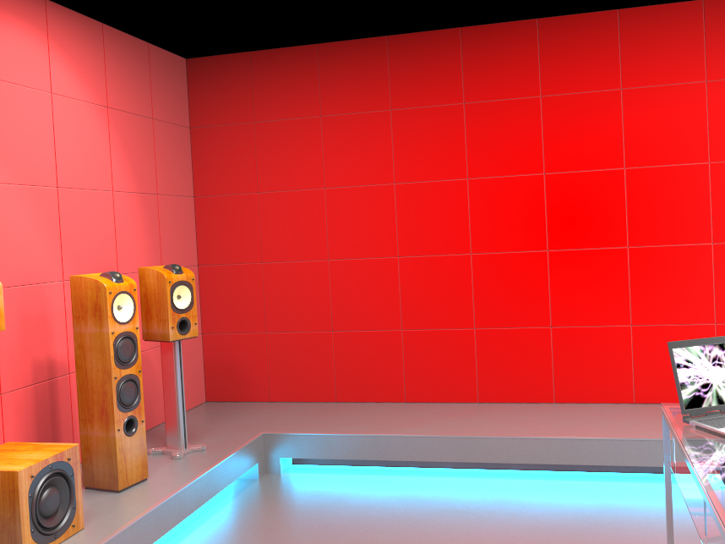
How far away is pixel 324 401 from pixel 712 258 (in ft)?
8.96

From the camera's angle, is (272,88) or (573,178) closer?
(573,178)

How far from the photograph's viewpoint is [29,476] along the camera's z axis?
2902 millimetres

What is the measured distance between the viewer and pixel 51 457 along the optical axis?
119 inches

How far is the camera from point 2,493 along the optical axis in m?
2.87

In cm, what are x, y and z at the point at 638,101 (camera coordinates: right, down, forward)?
(173, -107, 463)

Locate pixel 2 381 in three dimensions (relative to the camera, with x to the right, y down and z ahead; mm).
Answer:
(-1706, 519, 3624)

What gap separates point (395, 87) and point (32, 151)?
7.62ft

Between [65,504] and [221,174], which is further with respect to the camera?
[221,174]

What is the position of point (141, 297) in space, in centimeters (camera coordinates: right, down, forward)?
(-123, 14, 422)

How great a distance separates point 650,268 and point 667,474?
6.60ft

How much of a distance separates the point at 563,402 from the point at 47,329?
313cm

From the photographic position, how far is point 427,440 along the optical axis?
4.31 m

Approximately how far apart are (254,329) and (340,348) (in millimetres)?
655

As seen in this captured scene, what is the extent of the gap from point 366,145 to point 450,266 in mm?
1009

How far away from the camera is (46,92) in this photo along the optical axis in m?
3.98

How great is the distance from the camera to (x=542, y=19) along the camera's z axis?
4.75 m

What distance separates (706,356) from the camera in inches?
107

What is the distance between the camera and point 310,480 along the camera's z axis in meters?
4.43

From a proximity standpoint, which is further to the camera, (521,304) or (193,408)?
(193,408)

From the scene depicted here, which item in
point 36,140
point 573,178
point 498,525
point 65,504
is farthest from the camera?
point 573,178

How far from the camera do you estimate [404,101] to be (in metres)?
5.03

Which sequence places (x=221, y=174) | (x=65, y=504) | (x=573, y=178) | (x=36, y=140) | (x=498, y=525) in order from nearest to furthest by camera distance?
(x=65, y=504), (x=498, y=525), (x=36, y=140), (x=573, y=178), (x=221, y=174)
